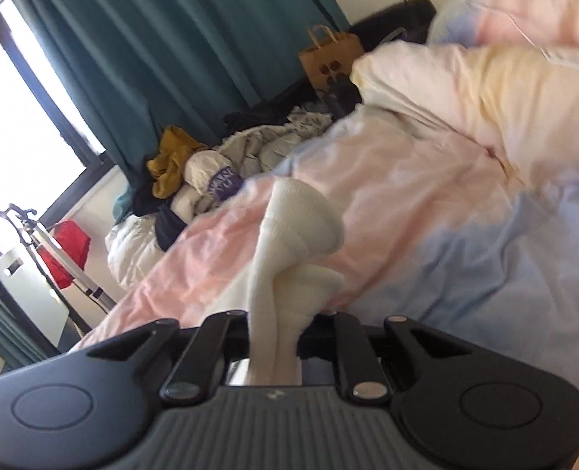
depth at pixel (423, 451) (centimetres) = 4.1
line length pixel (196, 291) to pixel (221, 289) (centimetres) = 5.1
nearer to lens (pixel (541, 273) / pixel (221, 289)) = pixel (541, 273)
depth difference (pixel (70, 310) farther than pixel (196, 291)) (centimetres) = 66.7
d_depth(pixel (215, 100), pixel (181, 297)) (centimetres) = 97.8
